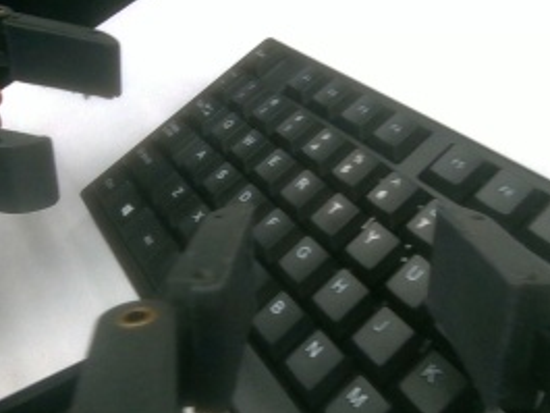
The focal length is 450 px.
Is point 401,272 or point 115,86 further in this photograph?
point 115,86

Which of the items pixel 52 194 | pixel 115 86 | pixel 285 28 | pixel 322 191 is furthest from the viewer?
pixel 285 28

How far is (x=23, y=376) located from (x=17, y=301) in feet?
0.14

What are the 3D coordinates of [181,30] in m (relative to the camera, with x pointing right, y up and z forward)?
(-0.065, 0.124, 0.321)

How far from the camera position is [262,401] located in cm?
13.2

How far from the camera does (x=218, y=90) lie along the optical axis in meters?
0.23

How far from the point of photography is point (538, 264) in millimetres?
71

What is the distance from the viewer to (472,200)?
143mm

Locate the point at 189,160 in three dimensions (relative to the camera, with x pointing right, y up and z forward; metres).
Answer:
(-0.037, 0.020, 0.204)

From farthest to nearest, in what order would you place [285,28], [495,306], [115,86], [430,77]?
[285,28] > [430,77] > [115,86] > [495,306]

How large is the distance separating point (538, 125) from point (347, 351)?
0.396 ft

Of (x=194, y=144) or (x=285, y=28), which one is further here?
(x=285, y=28)

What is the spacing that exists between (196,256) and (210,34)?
259 millimetres

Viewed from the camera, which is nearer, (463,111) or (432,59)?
(463,111)

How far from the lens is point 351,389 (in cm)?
12.3

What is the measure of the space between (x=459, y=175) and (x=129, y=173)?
14.9cm

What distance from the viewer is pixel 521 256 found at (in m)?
0.07

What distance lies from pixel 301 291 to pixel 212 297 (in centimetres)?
8.3

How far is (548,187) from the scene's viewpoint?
0.14 metres

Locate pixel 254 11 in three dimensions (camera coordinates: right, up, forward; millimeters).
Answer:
(-13, 130, 302)

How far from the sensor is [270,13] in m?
0.29

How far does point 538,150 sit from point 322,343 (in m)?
0.11

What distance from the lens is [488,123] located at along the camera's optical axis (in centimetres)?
18.4
